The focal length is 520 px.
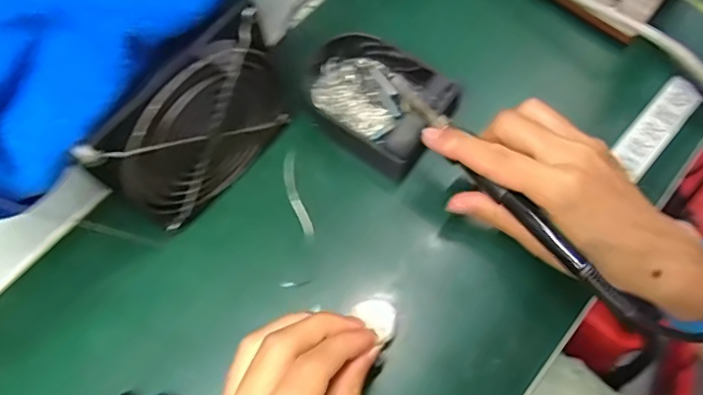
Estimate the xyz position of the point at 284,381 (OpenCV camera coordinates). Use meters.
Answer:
(-0.029, 0.081, 0.228)

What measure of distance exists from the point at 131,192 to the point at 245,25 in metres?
0.11

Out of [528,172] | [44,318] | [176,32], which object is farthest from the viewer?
[44,318]

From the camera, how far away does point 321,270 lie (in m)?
0.34

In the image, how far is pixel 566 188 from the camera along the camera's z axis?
27.4cm

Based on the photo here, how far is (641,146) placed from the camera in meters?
0.36

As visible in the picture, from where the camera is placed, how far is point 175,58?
26.0cm

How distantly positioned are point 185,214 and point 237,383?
0.14 metres

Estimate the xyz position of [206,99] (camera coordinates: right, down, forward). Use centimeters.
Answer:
(-7.9, -5.3, 29.2)

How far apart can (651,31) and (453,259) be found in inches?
8.39

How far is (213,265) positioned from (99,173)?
10.1cm

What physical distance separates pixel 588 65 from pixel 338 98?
0.21 metres

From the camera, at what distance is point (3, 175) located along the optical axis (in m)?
0.27

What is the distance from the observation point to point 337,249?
0.34 m

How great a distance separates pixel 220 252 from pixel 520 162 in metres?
0.20

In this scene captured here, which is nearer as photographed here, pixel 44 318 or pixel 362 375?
pixel 362 375

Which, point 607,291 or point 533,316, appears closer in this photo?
point 607,291

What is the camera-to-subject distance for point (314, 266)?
1.121 feet

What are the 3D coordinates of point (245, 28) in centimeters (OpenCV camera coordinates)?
(-5.4, -8.7, 27.8)

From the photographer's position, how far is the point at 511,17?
0.43m

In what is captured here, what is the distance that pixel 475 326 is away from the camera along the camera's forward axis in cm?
32.7

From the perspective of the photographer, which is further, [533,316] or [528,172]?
[533,316]

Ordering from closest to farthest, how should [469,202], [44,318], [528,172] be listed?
[528,172] < [469,202] < [44,318]
